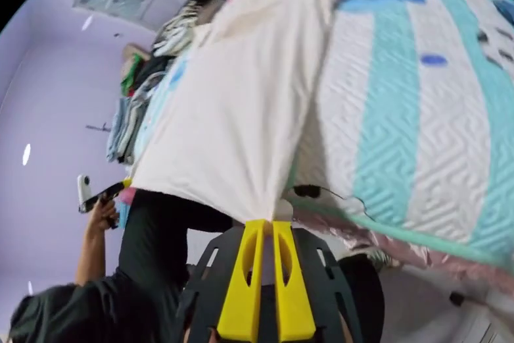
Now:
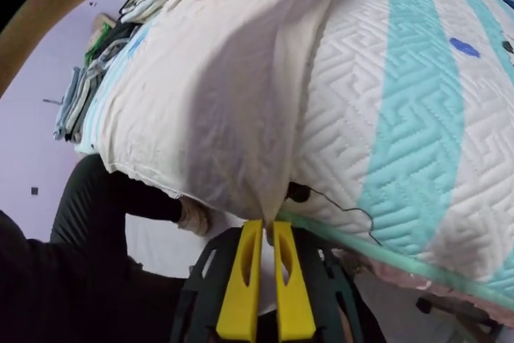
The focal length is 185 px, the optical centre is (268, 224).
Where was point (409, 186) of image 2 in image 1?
[383, 176]
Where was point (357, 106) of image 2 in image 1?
[347, 131]
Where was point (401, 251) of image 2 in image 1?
[390, 223]
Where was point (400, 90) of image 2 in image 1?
[374, 114]
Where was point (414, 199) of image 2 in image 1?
[388, 184]
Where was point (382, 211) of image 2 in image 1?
[368, 196]
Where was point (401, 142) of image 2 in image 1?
[374, 149]
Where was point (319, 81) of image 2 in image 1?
[321, 116]
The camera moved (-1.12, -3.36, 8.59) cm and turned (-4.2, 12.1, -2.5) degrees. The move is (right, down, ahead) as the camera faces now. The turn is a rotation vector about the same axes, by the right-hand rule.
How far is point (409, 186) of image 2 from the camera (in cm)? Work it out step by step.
Same point in image 1: (383, 176)
Lens distortion: too large to triangulate
Depth: about 10.8 cm
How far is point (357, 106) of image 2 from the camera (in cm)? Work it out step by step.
Same point in image 1: (347, 131)
Lens distortion: too large to triangulate
Depth: about 11.4 cm
